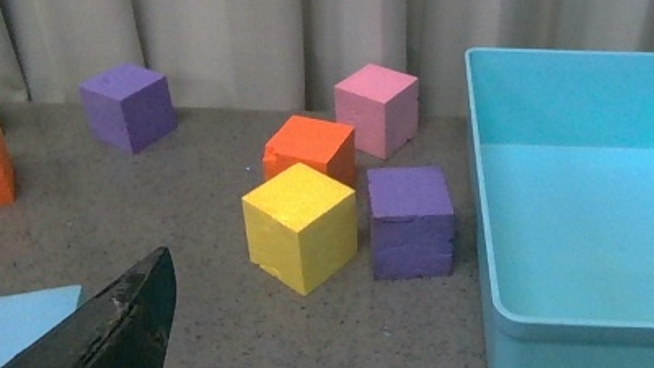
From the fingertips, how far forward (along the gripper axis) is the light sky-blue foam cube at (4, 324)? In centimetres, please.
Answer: about 18.7 cm
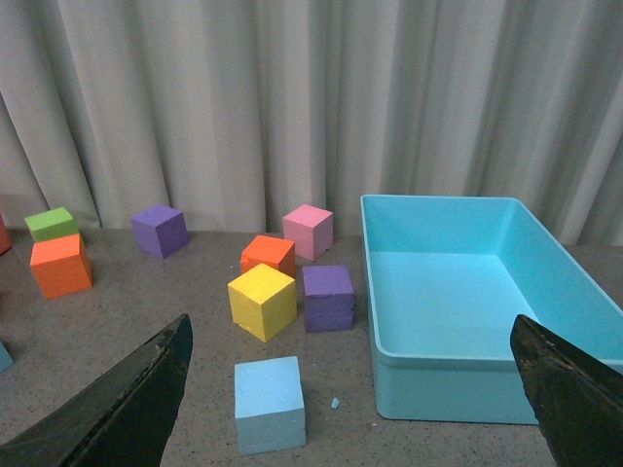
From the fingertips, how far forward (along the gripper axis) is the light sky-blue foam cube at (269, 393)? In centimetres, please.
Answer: about 15.3 cm
